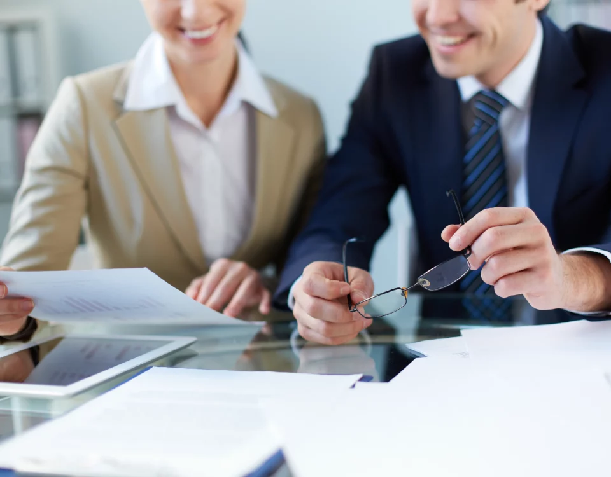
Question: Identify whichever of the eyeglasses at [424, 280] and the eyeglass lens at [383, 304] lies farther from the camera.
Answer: eyeglass lens

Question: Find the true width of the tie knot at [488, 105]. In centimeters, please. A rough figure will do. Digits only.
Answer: 5

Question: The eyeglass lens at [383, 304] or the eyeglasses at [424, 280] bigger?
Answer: eyeglasses

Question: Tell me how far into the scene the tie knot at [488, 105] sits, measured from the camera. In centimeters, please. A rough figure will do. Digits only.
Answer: 118

